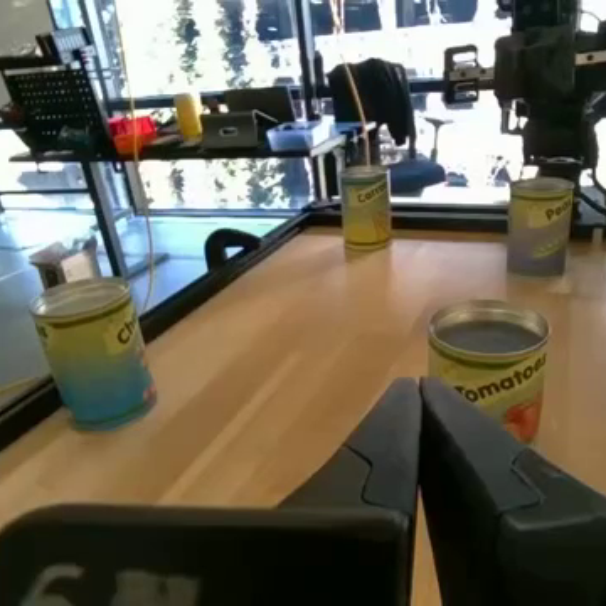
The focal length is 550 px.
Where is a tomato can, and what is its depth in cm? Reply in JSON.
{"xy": [490, 364], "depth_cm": 28.1}
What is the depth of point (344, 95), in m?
3.026
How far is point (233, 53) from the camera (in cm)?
329.1
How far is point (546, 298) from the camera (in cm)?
55.8
